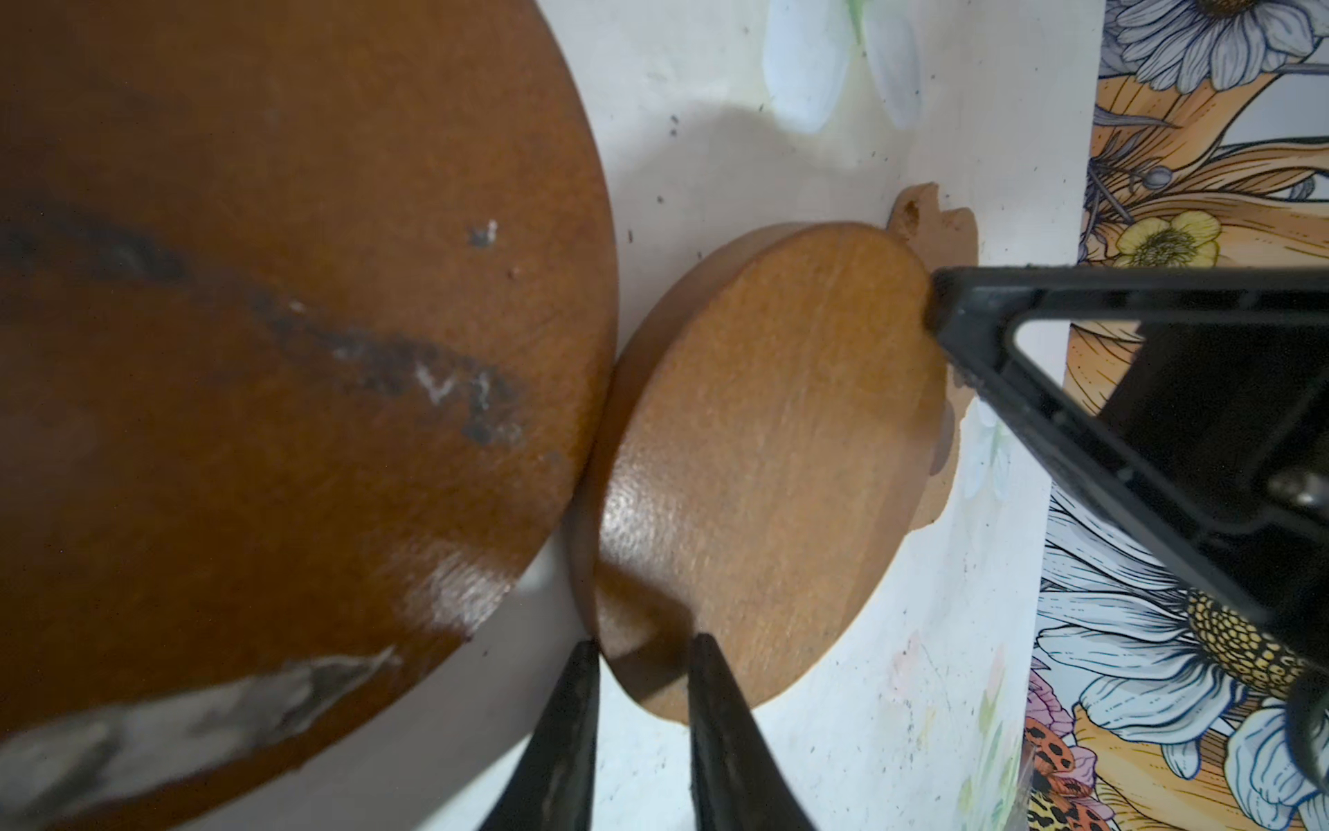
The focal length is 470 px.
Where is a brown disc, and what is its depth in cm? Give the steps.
Pixel: (763, 457)
Endpoints: (614, 671), (902, 240)
Span in pixels = √((902 - 614)² + (671 - 240)²) = 518 px
True span ≈ 10.3 cm
Depth = focal length × true span / span in pixels = 470 × 10.3 / 518 = 9.3 cm
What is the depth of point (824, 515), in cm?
11.2
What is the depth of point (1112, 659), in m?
0.45
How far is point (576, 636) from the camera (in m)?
0.10
